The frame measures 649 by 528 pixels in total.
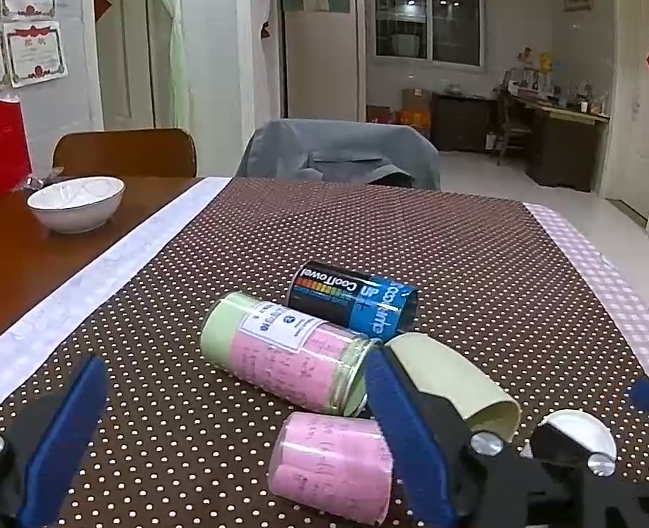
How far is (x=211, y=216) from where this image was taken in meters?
0.684

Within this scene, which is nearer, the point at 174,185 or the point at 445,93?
the point at 174,185

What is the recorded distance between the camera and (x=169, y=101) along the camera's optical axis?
2.224m

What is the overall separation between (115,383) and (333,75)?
3.673 meters

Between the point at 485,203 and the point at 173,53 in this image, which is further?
the point at 173,53

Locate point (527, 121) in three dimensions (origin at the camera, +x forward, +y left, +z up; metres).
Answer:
(3.813, -2.061, 1.337)

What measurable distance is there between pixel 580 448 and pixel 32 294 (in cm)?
54.7

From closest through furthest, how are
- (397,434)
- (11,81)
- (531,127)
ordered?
(397,434)
(11,81)
(531,127)

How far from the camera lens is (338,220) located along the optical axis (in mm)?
686

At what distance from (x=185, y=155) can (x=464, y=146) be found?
4017mm

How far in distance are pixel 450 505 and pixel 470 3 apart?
5.247m

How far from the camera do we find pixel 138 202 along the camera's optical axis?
0.741 metres

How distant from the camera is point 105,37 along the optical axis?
76.69 inches

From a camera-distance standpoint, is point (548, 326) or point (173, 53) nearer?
point (548, 326)

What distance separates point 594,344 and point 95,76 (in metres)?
1.706

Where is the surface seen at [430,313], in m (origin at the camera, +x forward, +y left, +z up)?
(0.462, -0.117, -0.054)

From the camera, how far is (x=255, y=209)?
72.0cm

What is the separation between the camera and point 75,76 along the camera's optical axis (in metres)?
1.258

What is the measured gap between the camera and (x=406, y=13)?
13.988ft

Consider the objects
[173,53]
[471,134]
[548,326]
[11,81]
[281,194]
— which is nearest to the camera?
[548,326]

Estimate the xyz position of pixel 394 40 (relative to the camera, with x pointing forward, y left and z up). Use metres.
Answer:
(4.416, -0.885, 2.463)

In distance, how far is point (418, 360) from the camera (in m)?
0.291

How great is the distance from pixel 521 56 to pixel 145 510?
527.6cm
